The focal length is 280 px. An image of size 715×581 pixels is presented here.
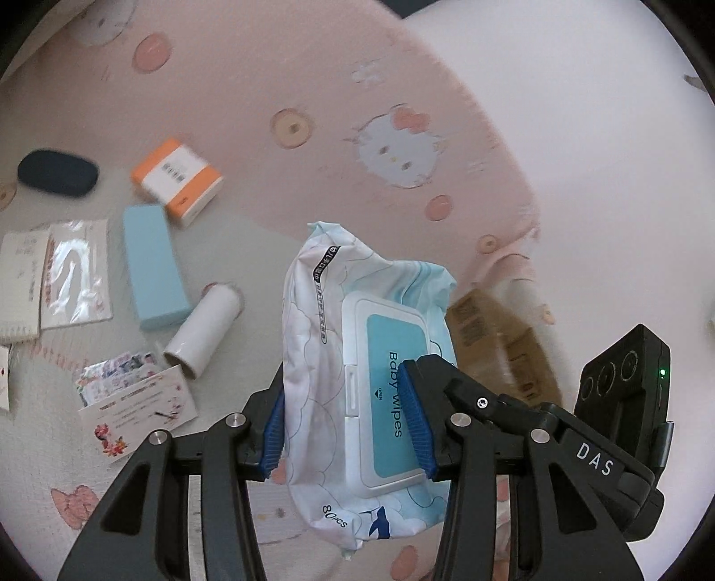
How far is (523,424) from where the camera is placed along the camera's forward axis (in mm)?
83

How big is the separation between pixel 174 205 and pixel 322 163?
0.241 m

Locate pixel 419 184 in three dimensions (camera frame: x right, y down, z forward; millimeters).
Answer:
(132, -223, 498)

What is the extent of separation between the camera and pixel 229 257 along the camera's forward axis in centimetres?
34.3

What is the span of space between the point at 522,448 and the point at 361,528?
69 millimetres

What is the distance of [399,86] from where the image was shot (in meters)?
0.340

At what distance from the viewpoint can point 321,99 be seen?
12.99 inches

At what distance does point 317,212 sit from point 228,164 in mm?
175

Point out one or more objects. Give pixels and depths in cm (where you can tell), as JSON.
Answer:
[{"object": "floral card", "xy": [138, 409], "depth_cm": 16.0}, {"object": "clear plastic sleeve", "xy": [77, 276]}, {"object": "cardboard box", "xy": [501, 344], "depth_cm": 29.0}, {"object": "dark navy oval case", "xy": [57, 171]}, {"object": "white tube", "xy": [206, 332], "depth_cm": 23.4}, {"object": "spiral notebook", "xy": [18, 290]}]

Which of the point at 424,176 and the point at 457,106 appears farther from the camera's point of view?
the point at 424,176

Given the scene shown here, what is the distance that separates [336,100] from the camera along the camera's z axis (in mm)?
336

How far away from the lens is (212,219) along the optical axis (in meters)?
0.352

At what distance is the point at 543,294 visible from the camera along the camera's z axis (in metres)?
0.607

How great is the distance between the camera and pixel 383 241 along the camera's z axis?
1.815ft

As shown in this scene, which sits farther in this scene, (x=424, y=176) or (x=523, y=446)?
(x=424, y=176)

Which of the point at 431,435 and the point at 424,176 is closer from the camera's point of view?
the point at 431,435

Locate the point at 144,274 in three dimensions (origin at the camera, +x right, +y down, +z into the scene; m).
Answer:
(-0.213, -0.024, 0.221)

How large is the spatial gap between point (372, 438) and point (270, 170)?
40.3cm
